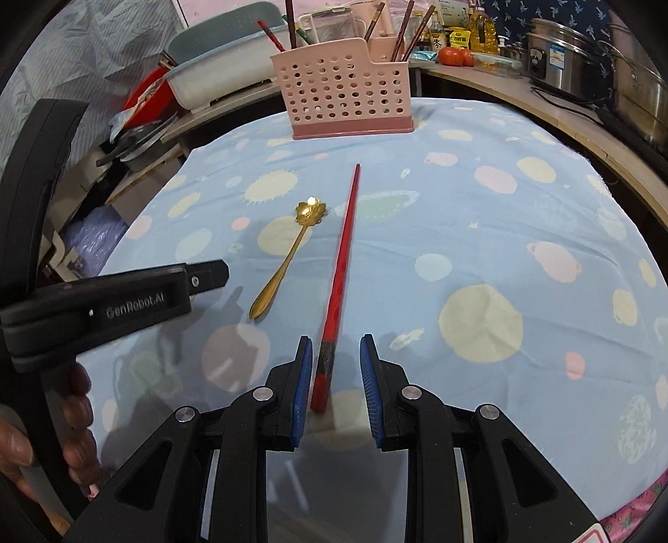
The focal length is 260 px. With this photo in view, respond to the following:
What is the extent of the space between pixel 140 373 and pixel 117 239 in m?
0.90

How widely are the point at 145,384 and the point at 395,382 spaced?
0.18m

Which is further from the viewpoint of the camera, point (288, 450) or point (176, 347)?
point (176, 347)

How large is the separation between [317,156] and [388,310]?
0.764ft

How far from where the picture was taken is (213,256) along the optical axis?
0.22 m

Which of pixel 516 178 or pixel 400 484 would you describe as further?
pixel 516 178

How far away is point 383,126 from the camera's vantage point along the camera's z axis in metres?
0.32

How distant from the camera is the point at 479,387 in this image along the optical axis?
0.367 feet

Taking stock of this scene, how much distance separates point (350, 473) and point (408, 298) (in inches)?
4.13

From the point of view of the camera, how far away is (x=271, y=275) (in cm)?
18.9

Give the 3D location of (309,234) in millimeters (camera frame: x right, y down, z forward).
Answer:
(-22, -38, 208)

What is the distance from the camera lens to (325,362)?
13.6cm

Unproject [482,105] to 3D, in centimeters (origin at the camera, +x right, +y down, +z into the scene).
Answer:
(31.3, -37.6, 39.2)

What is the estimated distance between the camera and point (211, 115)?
515mm

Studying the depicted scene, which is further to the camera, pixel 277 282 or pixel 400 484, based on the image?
pixel 277 282

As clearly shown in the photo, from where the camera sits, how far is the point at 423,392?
76mm

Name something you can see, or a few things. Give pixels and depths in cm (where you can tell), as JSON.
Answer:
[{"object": "red chopstick", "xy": [342, 259], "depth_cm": 18.1}, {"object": "pink perforated utensil holder", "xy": [344, 97], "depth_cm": 28.9}, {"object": "white tub", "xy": [221, 70]}, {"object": "gold flower-bowl spoon", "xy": [292, 255], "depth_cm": 19.8}]

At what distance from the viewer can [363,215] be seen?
0.21 metres
